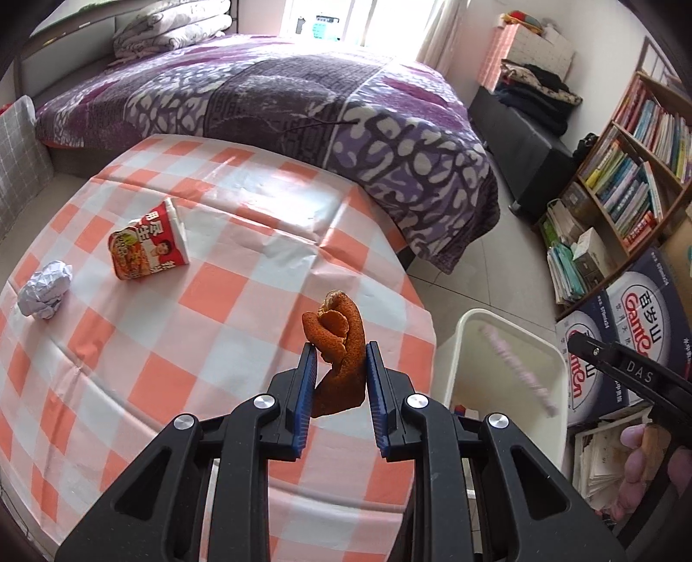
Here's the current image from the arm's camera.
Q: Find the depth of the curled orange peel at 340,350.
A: 10.9 cm
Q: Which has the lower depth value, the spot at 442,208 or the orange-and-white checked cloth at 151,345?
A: the orange-and-white checked cloth at 151,345
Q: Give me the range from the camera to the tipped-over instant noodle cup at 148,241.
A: 21.5 cm
